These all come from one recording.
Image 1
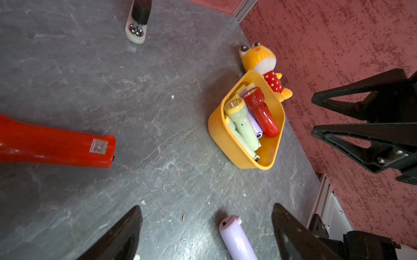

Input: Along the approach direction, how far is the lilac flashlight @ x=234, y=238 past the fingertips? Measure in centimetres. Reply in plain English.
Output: About 7.3 cm.
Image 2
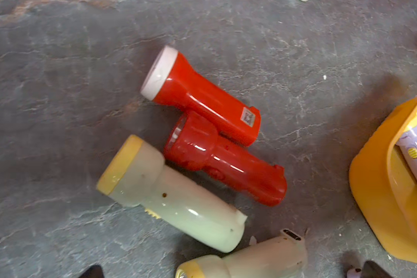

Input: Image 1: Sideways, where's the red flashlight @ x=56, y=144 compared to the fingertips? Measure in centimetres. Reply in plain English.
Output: 15.5 cm to the left, approximately.
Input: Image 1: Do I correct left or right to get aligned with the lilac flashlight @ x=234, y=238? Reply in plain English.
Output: Should be right.
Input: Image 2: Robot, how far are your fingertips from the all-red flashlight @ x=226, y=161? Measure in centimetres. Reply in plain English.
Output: The fingertips are 13.3 cm from the all-red flashlight @ x=226, y=161.
